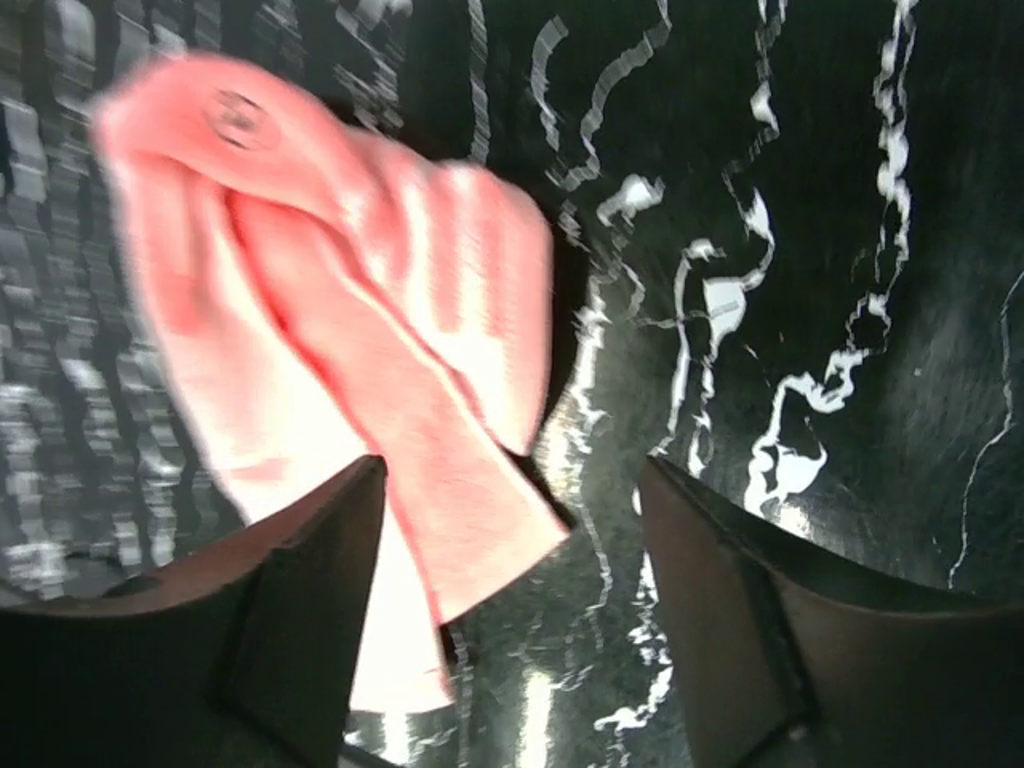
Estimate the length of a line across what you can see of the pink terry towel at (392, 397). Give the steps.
True span ≈ 22.5 cm
Edges: (270, 75), (471, 604)
Span in pixels = √((471 − 270)² + (604 − 75)²) = 566 px
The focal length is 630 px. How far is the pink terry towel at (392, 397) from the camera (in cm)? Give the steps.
Distance from the camera = focal length × true span ÷ span in pixels = 630 × 22.5 ÷ 566 = 25.0 cm
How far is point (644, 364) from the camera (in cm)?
22.8
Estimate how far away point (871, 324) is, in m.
0.195
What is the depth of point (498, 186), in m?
0.216
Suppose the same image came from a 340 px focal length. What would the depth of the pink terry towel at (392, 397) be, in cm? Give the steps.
Distance from the camera = focal length × true span ÷ span in pixels = 340 × 22.5 ÷ 566 = 13.5 cm
